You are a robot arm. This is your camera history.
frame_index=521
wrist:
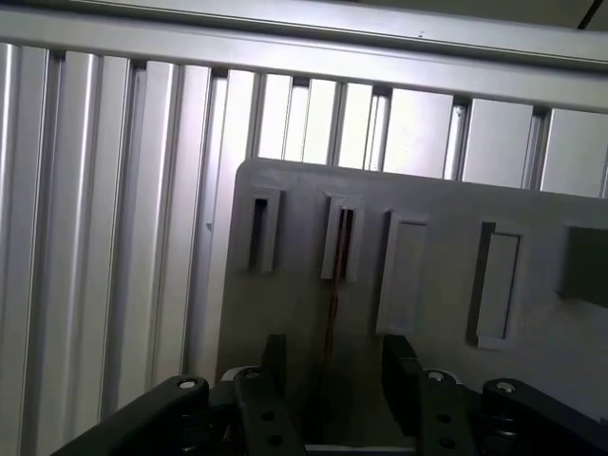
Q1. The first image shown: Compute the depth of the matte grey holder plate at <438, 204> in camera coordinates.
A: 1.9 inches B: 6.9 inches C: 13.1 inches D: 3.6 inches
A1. B

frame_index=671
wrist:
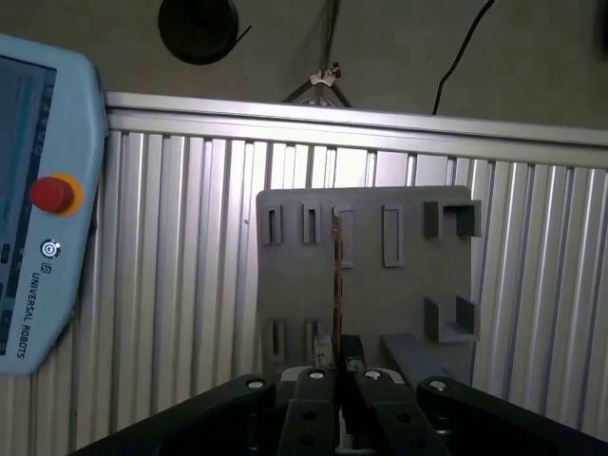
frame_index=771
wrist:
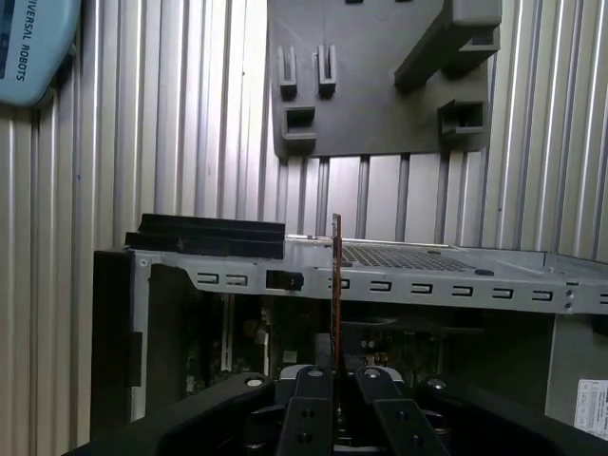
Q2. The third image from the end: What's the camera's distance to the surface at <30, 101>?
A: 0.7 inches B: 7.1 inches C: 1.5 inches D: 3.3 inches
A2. B

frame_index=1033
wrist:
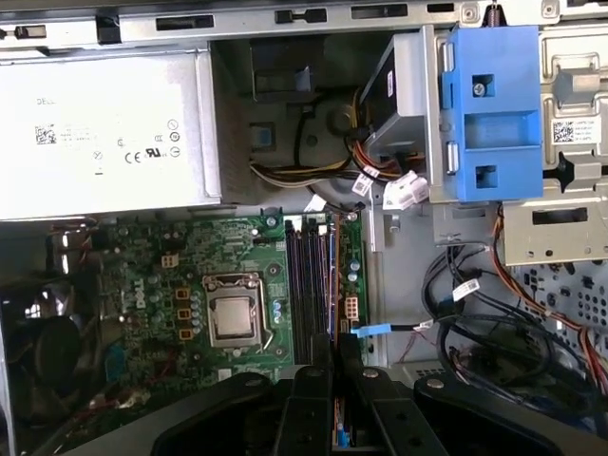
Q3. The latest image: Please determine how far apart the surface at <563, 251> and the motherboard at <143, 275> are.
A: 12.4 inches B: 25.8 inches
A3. A

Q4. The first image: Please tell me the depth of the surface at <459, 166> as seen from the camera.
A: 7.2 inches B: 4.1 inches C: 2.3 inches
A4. A

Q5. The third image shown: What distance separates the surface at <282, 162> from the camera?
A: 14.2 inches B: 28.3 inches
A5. A

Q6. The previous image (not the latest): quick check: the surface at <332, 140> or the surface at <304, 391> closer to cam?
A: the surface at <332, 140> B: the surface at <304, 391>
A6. B

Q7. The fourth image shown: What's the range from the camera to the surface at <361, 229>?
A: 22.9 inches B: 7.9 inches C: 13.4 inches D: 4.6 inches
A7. C

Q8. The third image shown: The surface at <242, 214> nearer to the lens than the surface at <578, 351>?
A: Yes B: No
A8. B

